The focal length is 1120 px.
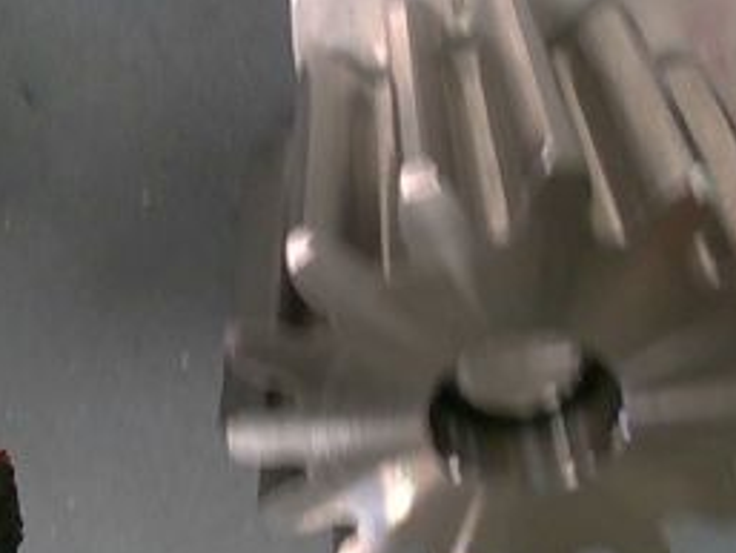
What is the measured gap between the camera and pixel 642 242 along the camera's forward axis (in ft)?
0.27

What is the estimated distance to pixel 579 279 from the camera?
8.3 cm

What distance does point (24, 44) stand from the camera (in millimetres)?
112

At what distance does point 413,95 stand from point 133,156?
4.2cm

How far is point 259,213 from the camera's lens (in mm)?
108

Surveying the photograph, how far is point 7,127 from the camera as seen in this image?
0.12 meters

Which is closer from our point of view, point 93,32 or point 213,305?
point 93,32

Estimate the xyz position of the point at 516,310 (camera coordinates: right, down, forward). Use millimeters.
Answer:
(11, 3, 85)

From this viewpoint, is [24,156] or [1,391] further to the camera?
[1,391]

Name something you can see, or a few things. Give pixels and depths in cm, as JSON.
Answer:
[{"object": "widest grey steel toothed gear", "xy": [522, 365], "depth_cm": 9.3}]

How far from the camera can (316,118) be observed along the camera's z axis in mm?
96

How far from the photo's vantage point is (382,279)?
0.08 meters

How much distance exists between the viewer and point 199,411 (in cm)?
14.2

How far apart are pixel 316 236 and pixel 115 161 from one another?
47 millimetres

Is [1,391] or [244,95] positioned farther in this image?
[1,391]

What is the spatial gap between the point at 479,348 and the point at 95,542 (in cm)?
8.9

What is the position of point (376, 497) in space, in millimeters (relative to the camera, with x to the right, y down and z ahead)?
(1, 19, 96)
